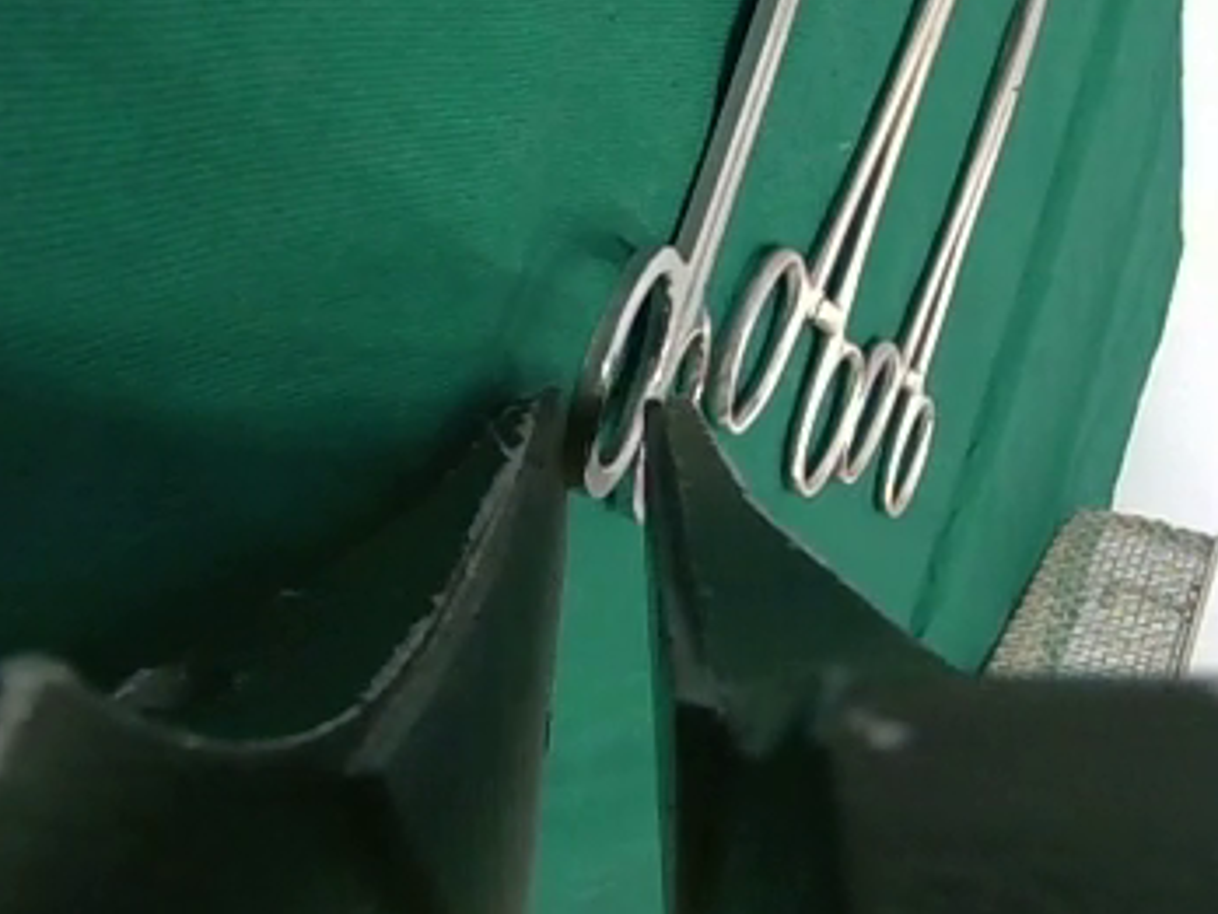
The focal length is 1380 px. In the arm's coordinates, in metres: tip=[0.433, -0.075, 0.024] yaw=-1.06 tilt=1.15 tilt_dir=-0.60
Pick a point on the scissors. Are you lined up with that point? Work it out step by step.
Scissors: at (649, 348)
Where the gripper would land, going straight down: (572, 408)
Gap right in the picture ≈ 0.017 m
Gap up in the picture ≈ -0.002 m
Picture right, in the arm's axes = (cos(yaw), sin(yaw)) = (cos(-1.06), sin(-1.06)) = (0.489, -0.872)
Picture up, in the arm's axes = (-sin(yaw), cos(yaw)) = (0.872, 0.489)
Move = gap right · picture right + gap up · picture up = 0.017 · (0.489, -0.872) + (-0.002) · (0.872, 0.489) = (0.007, -0.016) m
Target = tip + move = (0.433, -0.075) + (0.007, -0.016) = (0.440, -0.091) m
Length of the move = √(0.007² + (-0.016)²) = 0.017 m
Lined up (within 0.02 m)? 0.017 < 0.02, so yes
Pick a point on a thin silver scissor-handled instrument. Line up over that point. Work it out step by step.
Thin silver scissor-handled instrument: at (890, 411)
Where the gripper would land, going straight down: (572, 408)
Gap right in the picture ≈ 0.120 m
Gap up in the picture ≈ -0.070 m
Picture right, in the arm's axes = (cos(yaw), sin(yaw)) = (cos(-1.06), sin(-1.06)) = (0.489, -0.872)
Picture up, in the arm's axes = (-sin(yaw), cos(yaw)) = (0.872, 0.489)
Move = gap right · picture right + gap up · picture up = 0.120 · (0.489, -0.872) + (-0.070) · (0.872, 0.489) = (-0.002, -0.139) m
Target = tip + move = (0.433, -0.075) + (-0.002, -0.139) = (0.431, -0.214) m
Length of the move = √((-0.002)² + (-0.139)²) = 0.139 m
Lined up already (within 0.02 m)? 0.139 ≥ 0.02, so no
